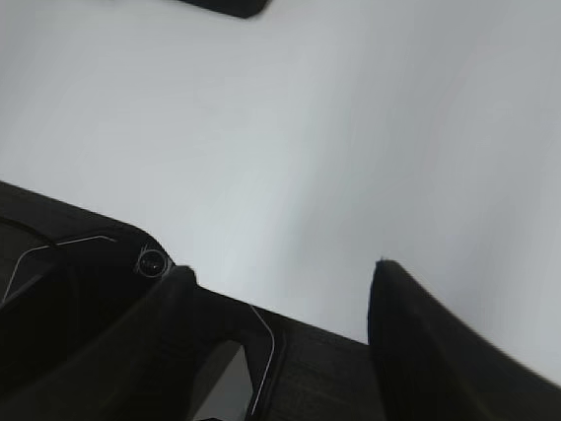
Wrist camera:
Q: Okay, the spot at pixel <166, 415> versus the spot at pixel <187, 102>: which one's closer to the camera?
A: the spot at pixel <166, 415>
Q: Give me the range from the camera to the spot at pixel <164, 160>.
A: 31.7 cm
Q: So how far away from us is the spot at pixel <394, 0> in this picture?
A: 30.7 cm
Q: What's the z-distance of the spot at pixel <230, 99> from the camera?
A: 31.5 cm
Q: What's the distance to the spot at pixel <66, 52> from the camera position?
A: 33.0 cm
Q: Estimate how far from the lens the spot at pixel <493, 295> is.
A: 28.8 cm
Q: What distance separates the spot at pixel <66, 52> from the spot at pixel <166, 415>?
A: 30.3 cm
